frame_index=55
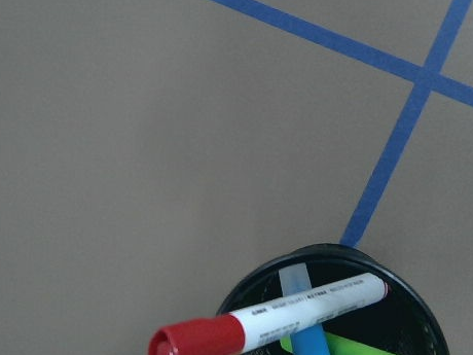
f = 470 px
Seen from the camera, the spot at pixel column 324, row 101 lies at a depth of 27.3 cm.
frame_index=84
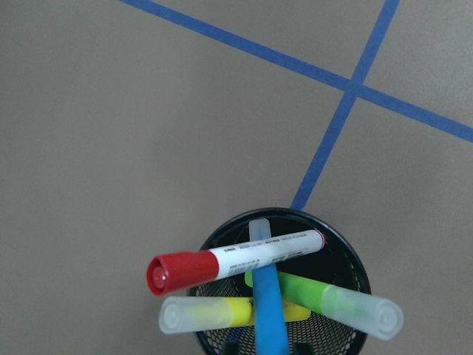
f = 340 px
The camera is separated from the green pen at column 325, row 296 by 14.9 cm.
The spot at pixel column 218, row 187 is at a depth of 27.2 cm.
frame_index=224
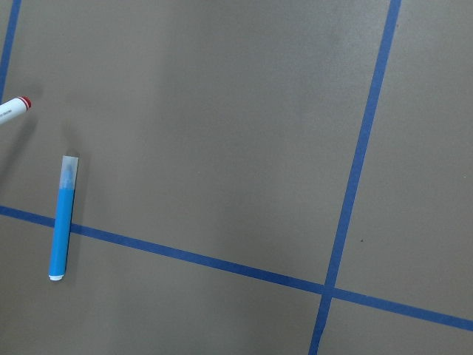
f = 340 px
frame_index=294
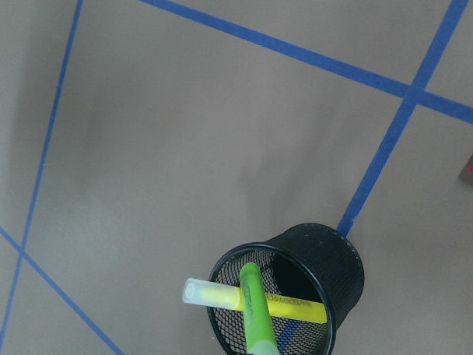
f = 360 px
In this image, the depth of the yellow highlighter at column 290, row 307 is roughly 24.9 cm.
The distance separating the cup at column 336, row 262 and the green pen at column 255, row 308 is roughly 8.1 cm.
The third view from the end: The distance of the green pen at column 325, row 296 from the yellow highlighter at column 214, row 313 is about 4.9 cm.
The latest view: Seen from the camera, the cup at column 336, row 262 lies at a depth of 25.4 cm.
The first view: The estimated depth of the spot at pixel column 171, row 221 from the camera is 28.6 cm.
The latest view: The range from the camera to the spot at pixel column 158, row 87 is 38.5 cm.
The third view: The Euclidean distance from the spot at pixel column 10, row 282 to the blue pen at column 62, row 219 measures 10.1 cm.
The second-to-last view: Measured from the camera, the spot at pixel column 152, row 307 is 36.1 cm away.
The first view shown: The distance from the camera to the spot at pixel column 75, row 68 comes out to 30.8 cm.
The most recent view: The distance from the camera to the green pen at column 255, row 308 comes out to 20.1 cm.
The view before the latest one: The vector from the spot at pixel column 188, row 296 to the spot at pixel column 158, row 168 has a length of 13.8 cm.
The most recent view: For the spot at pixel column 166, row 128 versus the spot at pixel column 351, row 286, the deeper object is the spot at pixel column 166, row 128.
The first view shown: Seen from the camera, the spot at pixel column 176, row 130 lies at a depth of 29.0 cm.
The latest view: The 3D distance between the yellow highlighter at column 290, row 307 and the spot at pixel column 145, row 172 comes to 22.9 cm.
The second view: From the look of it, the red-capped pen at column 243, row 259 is 14.8 cm from the camera.
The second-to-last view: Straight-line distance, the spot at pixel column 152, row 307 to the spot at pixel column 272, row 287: 12.8 cm.
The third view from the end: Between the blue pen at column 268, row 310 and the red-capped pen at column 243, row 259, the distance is 2.6 cm.
